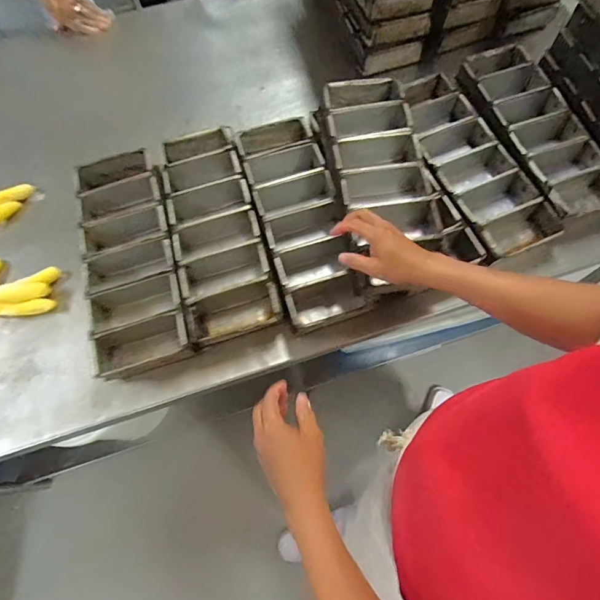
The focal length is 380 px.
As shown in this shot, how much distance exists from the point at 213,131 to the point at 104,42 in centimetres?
54.5

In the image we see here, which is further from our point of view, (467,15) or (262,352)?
(467,15)

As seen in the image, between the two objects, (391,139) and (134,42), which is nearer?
(391,139)

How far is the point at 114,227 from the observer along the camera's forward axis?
780 millimetres

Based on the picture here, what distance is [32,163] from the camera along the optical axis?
2.870 ft

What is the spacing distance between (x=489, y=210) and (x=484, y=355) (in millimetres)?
757

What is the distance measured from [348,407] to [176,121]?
1.068 meters

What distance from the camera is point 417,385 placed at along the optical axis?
4.703ft

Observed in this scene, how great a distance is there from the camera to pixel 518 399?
0.828ft

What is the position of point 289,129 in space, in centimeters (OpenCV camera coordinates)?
(-2.2, -37.7, 84.4)

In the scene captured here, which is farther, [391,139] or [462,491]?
[391,139]

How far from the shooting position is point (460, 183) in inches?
33.43

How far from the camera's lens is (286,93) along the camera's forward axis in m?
0.939

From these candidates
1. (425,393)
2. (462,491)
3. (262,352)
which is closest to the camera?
(462,491)

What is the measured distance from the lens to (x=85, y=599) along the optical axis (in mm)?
1346

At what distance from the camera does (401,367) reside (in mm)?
1412

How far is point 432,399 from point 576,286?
108.8 centimetres

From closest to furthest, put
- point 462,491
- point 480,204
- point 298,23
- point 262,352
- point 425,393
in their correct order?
point 462,491 < point 262,352 < point 480,204 < point 298,23 < point 425,393

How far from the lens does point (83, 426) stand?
668mm

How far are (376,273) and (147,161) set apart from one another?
1.896 ft

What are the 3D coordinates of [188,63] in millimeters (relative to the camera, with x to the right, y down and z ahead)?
(-293, -623, 1009)

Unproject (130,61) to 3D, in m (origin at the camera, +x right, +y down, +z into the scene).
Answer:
(-0.466, -0.653, 1.054)

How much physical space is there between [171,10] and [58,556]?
182.2 centimetres
